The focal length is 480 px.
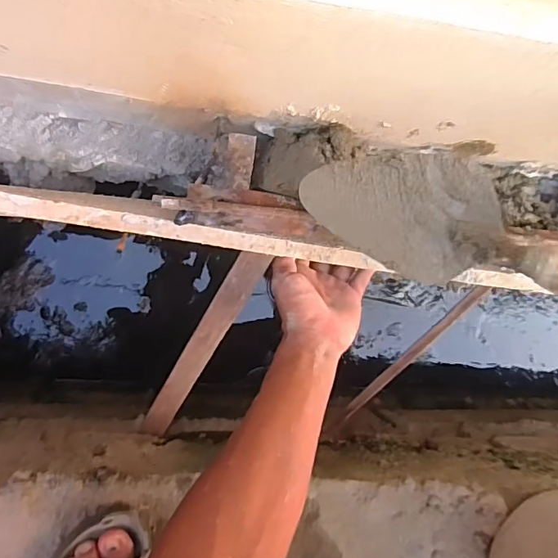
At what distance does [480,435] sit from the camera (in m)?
0.747

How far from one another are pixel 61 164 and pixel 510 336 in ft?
2.829

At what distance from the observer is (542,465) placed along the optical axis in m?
0.645

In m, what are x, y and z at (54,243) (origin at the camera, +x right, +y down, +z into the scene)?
(-0.367, -0.059, 0.765)

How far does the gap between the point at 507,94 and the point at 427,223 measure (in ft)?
0.320

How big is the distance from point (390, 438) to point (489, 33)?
0.554 m

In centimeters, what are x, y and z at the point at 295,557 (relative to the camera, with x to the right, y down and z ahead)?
(1.6, 28.7, 52.2)

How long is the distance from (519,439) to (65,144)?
0.722m

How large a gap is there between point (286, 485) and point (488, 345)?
2.348 feet

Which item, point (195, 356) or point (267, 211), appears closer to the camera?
point (267, 211)

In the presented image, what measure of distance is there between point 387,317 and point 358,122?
57.6 centimetres

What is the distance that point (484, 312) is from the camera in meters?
0.963

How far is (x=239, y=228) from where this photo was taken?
0.427 metres

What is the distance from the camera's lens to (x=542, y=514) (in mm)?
524

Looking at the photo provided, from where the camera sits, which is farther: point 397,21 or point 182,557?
point 182,557

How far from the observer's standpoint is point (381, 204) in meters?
0.343

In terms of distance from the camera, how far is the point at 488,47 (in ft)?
0.843

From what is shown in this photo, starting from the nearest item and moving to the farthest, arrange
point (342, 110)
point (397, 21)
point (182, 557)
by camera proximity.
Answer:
point (397, 21) < point (182, 557) < point (342, 110)

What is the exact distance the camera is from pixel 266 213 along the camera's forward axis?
40.0 centimetres

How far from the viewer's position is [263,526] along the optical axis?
0.352 meters

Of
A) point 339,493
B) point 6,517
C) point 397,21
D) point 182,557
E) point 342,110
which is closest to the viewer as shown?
point 397,21

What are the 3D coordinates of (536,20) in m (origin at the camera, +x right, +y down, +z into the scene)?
(0.127, -0.129, 0.241)

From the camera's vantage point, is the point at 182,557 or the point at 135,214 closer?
the point at 182,557
